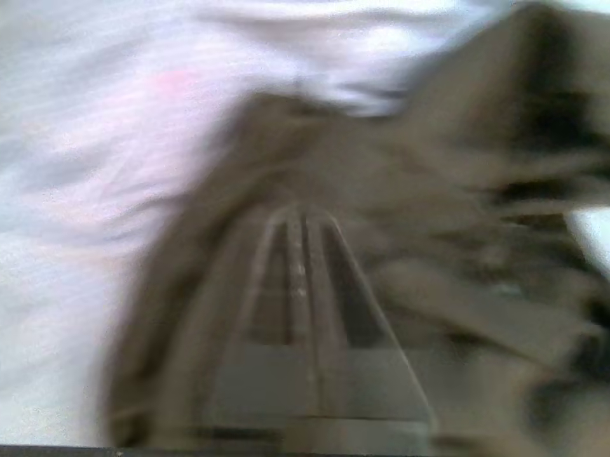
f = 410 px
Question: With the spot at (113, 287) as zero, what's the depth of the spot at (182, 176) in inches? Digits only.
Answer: 1.7

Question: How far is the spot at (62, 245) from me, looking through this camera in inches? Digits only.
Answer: 10.1

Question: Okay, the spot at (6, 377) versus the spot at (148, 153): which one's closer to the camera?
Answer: spot at (6, 377)

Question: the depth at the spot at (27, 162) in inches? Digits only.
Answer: 10.5

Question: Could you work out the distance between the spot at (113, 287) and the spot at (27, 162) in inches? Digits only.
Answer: 4.2

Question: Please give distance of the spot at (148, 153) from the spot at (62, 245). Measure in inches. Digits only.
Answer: 3.6

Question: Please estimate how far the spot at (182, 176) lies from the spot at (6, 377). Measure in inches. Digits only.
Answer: 7.1

